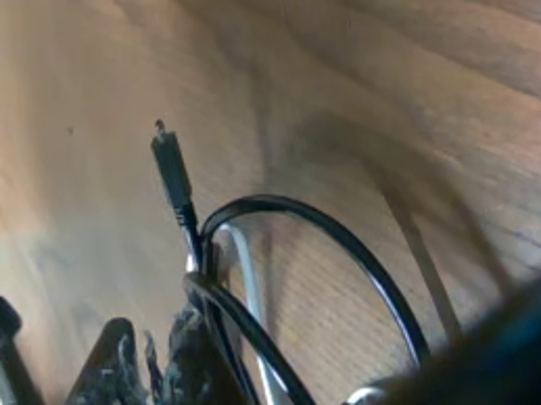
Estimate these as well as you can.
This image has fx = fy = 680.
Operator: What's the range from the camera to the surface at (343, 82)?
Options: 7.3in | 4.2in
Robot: 7.3in
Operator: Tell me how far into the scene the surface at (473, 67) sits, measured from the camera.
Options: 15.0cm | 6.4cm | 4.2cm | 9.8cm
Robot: 15.0cm
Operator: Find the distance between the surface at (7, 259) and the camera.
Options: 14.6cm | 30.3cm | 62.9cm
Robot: 62.9cm
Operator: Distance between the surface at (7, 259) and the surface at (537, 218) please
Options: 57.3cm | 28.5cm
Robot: 57.3cm
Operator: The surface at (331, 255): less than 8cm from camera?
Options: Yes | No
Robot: No
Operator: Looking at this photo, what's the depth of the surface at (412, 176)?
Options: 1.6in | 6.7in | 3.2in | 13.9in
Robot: 6.7in
